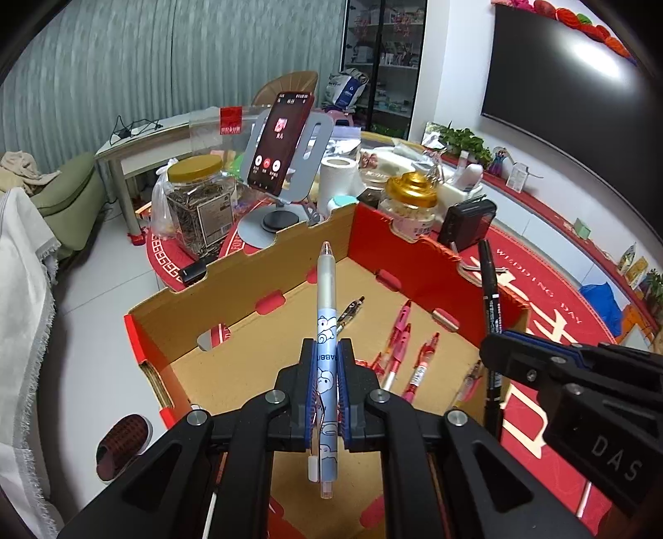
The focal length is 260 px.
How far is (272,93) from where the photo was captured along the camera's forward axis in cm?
139.1

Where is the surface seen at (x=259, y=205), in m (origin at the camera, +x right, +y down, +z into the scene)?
(-0.128, -0.150, 0.469)

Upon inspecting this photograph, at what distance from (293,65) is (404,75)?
3.190 ft

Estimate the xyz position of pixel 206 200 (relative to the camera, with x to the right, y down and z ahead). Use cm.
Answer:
(-20.7, -14.4, 39.4)

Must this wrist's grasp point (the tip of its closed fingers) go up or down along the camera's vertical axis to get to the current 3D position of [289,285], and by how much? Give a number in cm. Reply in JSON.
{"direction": "up", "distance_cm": 3.3}

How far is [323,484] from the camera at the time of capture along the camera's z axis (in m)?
0.092

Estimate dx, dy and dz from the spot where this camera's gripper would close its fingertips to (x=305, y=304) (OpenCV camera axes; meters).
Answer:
(-0.023, -0.010, 0.168)

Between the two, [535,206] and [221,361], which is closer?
[221,361]

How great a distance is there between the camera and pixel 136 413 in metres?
0.489

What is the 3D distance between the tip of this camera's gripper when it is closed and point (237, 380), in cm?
13.6

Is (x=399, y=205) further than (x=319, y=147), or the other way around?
(x=399, y=205)

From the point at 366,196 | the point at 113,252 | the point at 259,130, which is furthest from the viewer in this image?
the point at 113,252

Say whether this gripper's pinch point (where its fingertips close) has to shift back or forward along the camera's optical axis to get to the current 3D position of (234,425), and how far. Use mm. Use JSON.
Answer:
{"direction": "back", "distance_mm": 62}

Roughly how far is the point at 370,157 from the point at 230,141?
288 millimetres

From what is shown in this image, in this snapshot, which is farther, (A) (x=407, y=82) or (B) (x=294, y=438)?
(A) (x=407, y=82)

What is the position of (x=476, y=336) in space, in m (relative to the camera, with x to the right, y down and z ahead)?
(0.180, 0.063, 0.261)

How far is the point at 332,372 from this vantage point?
0.110m

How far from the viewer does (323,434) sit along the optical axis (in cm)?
9.8

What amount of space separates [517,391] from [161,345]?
0.394 metres

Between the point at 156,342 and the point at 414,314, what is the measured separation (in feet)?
0.943

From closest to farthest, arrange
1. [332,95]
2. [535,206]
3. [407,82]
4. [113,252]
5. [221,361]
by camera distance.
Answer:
1. [221,361]
2. [113,252]
3. [535,206]
4. [407,82]
5. [332,95]

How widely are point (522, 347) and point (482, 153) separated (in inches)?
79.35

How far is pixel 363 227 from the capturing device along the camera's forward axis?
321 mm

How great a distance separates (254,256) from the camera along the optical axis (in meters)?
0.241

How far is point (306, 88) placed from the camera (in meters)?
1.230

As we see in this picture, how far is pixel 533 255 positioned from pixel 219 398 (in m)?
0.669

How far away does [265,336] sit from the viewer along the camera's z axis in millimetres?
262
